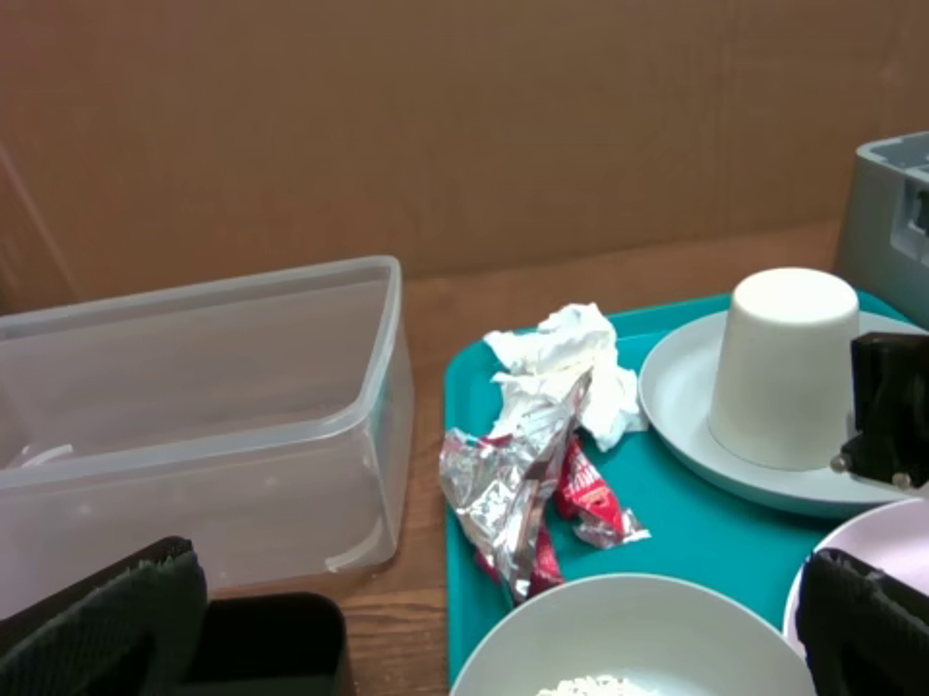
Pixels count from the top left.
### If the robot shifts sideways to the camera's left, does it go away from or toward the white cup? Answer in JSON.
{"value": "away from"}

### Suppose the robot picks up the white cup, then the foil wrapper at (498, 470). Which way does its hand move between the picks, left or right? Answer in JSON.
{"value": "left"}

